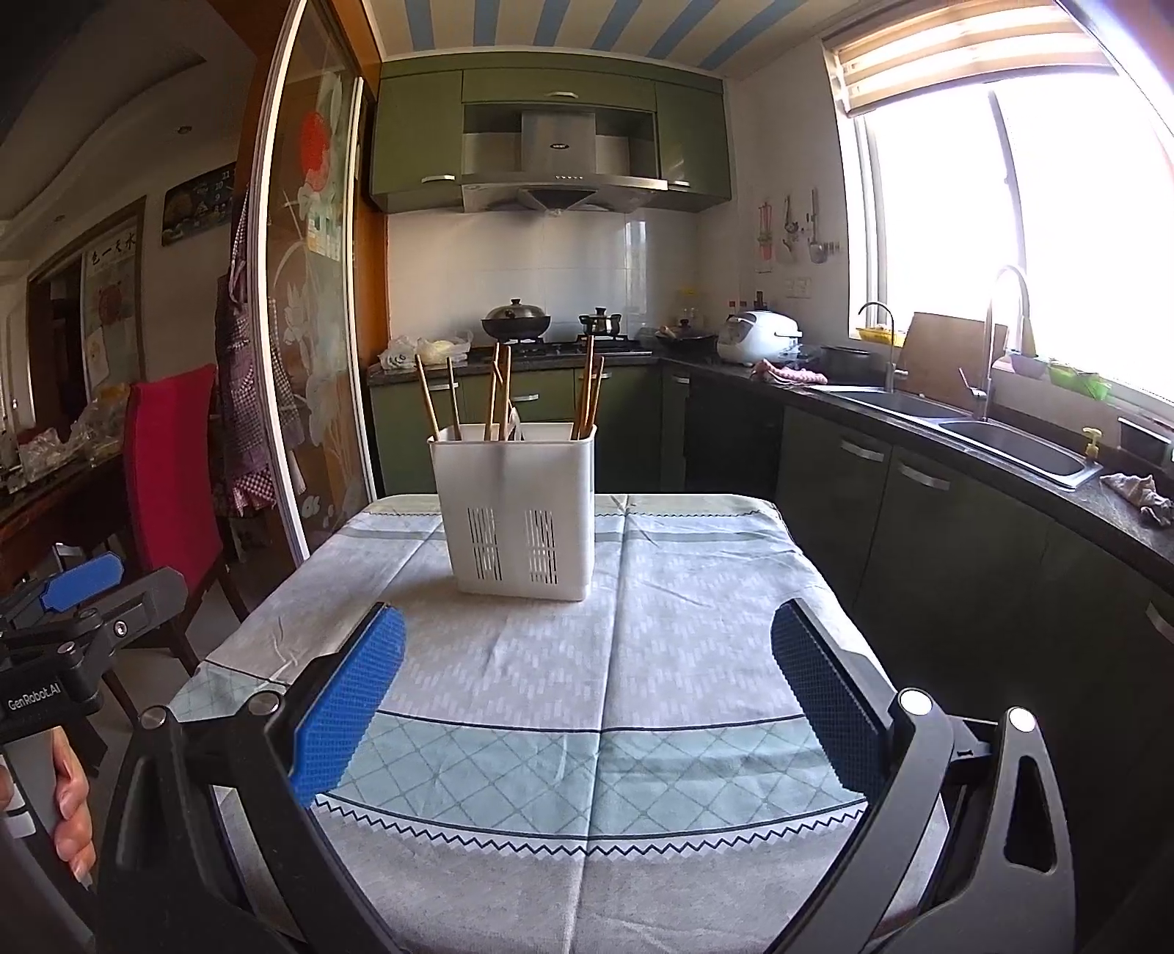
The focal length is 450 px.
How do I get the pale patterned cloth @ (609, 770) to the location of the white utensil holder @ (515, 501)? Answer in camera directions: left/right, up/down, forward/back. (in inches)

left 2.9 inches, then up 6.5 inches, then forward 5.6 inches

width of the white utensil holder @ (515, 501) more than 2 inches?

yes

